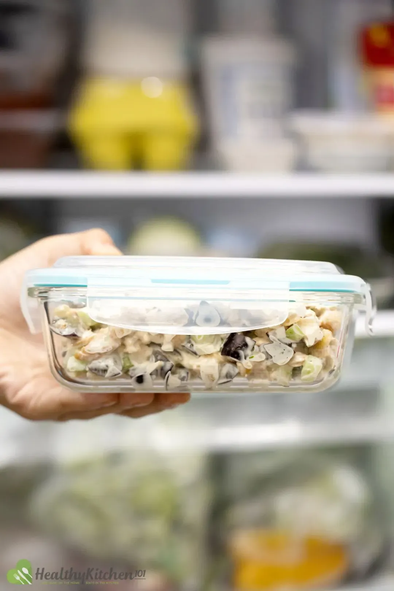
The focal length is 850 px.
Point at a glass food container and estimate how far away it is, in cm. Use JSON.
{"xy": [193, 323], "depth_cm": 52.7}
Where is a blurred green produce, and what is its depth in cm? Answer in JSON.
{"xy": [165, 239], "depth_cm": 86.7}
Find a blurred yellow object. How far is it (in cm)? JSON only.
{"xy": [133, 124], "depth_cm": 81.8}
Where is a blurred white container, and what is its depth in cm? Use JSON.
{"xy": [249, 100], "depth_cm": 84.1}
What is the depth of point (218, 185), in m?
0.793
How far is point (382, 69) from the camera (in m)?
0.833
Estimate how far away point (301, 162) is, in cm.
85.9
